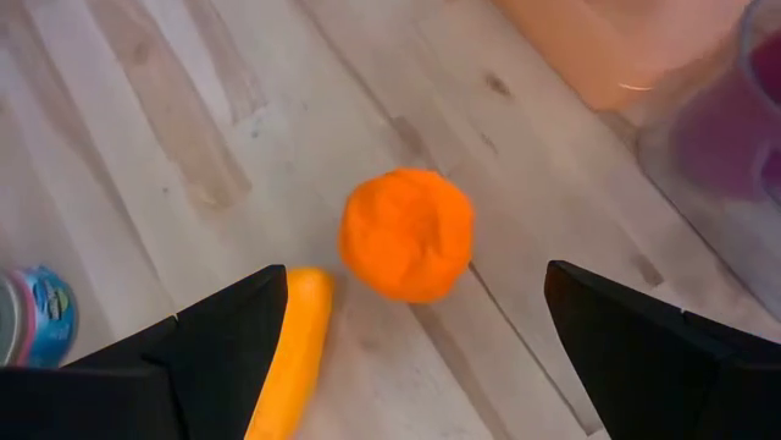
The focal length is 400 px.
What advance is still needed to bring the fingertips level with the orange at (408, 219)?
about 3.4 inches
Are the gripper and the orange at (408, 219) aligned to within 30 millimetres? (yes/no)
yes
